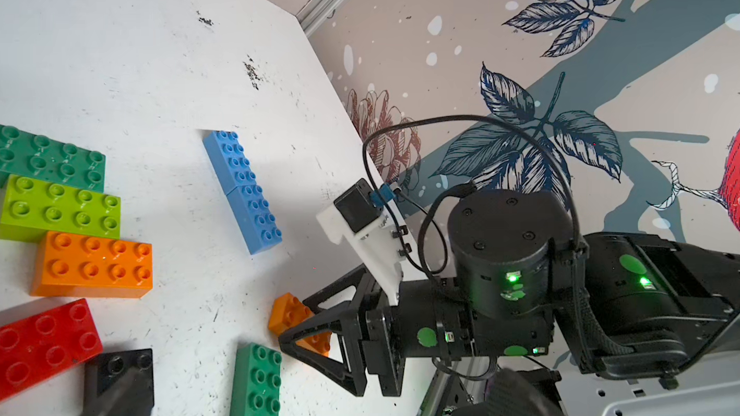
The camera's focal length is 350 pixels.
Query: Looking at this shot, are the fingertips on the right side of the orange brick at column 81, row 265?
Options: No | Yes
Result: Yes
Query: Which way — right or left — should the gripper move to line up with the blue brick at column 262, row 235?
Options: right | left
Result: left
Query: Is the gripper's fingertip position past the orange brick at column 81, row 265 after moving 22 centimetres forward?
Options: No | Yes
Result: Yes
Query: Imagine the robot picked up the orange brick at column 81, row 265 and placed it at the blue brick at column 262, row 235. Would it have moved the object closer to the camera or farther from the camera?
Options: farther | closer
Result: farther
